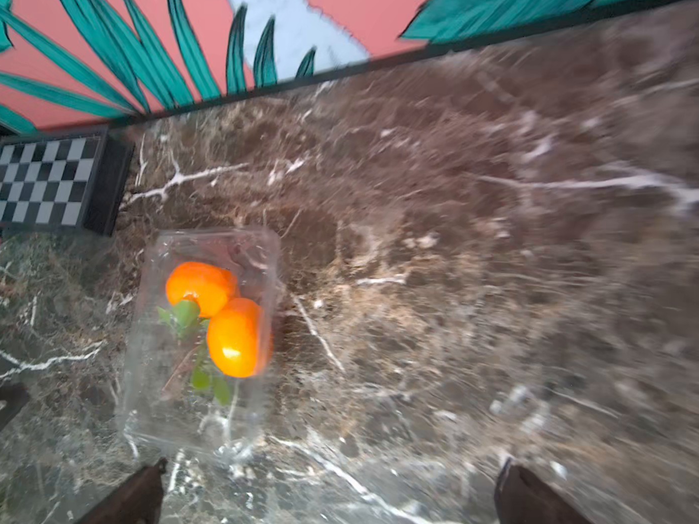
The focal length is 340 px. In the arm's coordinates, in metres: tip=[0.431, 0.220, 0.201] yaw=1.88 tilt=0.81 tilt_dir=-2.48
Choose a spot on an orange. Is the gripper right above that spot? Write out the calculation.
Orange: at (231, 335)
Where the gripper would land: (413, 427)
Gap right in the picture ≈ -0.135 m
Gap up in the picture ≈ 0.066 m
Picture right, in the arm's axes = (cos(yaw), sin(yaw)) = (cos(1.88), sin(1.88)) = (-0.304, 0.953)
Picture up, in the arm's axes = (-sin(yaw), cos(yaw)) = (-0.953, -0.304)
Move = gap right * picture right + gap up * picture up = -0.135 * (-0.304, 0.953) + 0.066 * (-0.953, -0.304) = (-0.022, -0.149) m
Target = tip + move = (0.431, 0.220) + (-0.022, -0.149) = (0.409, 0.071) m
Length of the move = sqrt((-0.022)^2 + (-0.149)^2) = 0.151 m
Lined up (within 0.02 m)? 0.151 >= 0.02, so no
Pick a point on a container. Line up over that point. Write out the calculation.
Container: at (175, 412)
Where the gripper would land: (413, 427)
Gap right in the picture ≈ -0.240 m
Gap up in the picture ≈ 0.006 m
Picture right, in the arm's axes = (cos(yaw), sin(yaw)) = (cos(1.88), sin(1.88)) = (-0.304, 0.953)
Picture up, in the arm's axes = (-sin(yaw), cos(yaw)) = (-0.953, -0.304)
Move = gap right * picture right + gap up * picture up = -0.240 * (-0.304, 0.953) + 0.006 * (-0.953, -0.304) = (0.067, -0.231) m
Target = tip + move = (0.431, 0.220) + (0.067, -0.231) = (0.498, -0.011) m
Length of the move = sqrt(0.067^2 + (-0.231)^2) = 0.241 m
Lined up to begin with (within 0.02 m)? 0.241 >= 0.02, so no
